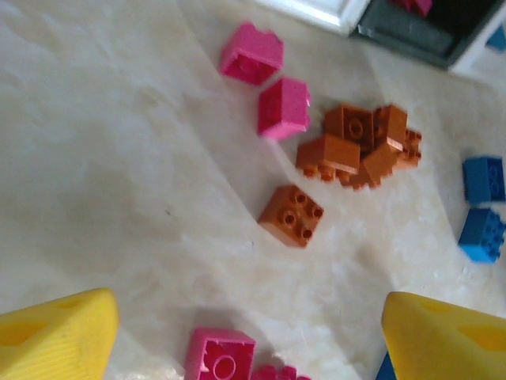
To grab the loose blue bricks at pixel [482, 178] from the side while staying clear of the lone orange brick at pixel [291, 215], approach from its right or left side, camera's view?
right
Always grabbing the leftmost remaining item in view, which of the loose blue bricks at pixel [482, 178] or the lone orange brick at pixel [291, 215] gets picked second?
the loose blue bricks
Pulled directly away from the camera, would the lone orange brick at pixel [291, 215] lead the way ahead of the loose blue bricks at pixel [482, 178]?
no
